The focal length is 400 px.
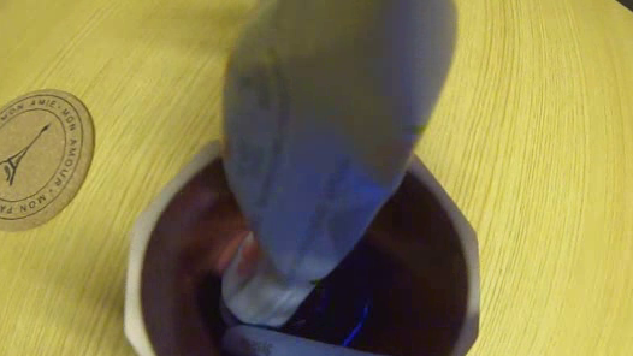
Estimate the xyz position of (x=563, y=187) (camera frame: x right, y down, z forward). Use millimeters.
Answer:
(149, 2, 199)

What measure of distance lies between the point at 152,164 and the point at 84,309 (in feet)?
0.29

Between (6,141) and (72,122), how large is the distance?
4.9 centimetres

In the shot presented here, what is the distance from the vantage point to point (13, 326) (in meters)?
0.14

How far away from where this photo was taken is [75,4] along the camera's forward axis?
0.22 metres

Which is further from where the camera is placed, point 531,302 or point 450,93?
point 450,93

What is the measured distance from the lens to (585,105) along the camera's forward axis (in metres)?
0.23

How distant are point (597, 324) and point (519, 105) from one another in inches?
6.22

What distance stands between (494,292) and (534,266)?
0.03m

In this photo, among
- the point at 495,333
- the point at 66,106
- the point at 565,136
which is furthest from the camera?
the point at 565,136

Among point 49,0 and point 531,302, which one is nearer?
point 531,302

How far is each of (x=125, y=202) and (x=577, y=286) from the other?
0.25 m

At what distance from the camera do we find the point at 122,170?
0.18 meters

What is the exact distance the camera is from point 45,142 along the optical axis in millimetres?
181

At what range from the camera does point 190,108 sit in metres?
0.20

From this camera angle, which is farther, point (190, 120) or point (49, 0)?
point (49, 0)

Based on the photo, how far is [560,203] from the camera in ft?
0.64

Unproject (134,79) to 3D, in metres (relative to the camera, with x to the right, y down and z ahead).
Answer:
(-0.103, -0.067, 0.200)

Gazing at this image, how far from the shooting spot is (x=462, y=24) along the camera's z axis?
0.24 metres

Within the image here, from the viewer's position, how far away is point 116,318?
152 mm

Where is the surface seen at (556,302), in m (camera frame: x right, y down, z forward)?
(0.134, 0.071, 0.172)

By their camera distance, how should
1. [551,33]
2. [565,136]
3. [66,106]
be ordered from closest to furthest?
[66,106] → [565,136] → [551,33]

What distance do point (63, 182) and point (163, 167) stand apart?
58 mm
